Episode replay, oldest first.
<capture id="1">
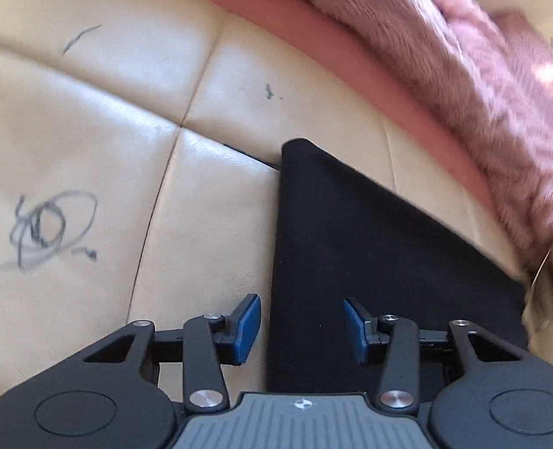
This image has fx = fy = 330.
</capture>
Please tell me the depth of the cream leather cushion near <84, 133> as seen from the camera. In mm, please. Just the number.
136
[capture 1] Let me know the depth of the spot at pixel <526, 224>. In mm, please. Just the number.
490
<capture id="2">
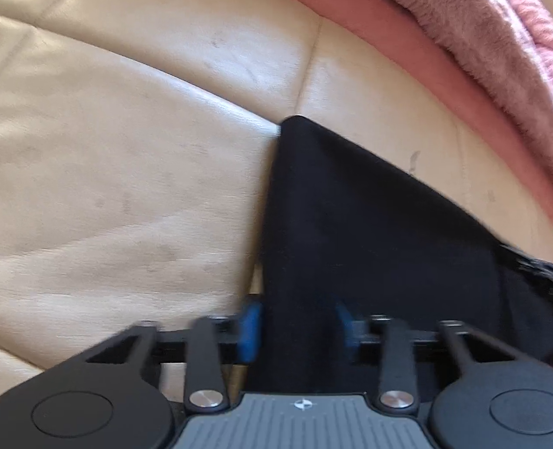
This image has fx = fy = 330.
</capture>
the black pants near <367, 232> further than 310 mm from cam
No
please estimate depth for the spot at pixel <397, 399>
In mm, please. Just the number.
56
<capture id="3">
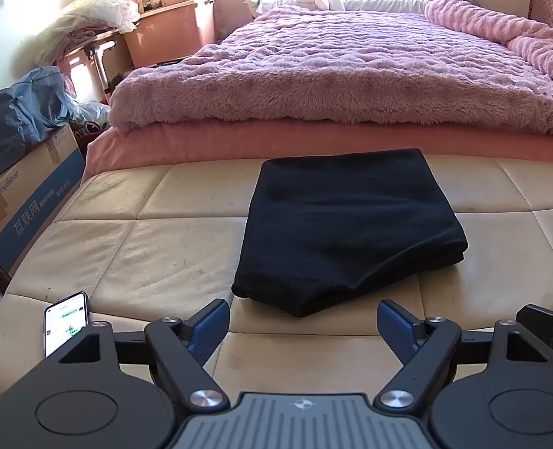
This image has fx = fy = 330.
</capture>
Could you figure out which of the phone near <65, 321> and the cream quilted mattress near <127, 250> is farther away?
cream quilted mattress
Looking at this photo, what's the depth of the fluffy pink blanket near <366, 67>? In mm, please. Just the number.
523
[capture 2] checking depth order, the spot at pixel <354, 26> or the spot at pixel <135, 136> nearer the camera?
spot at pixel <135, 136>
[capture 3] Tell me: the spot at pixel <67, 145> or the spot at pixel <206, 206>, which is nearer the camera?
spot at pixel <206, 206>
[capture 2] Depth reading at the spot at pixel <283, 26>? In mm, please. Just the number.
222
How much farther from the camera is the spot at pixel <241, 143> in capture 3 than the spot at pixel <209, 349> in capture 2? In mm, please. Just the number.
471
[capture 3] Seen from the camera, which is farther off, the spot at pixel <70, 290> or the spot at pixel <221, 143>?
spot at pixel <221, 143>
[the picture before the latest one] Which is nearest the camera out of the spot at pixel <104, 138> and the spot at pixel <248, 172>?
spot at pixel <104, 138>
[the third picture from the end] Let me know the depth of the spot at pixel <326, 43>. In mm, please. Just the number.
301
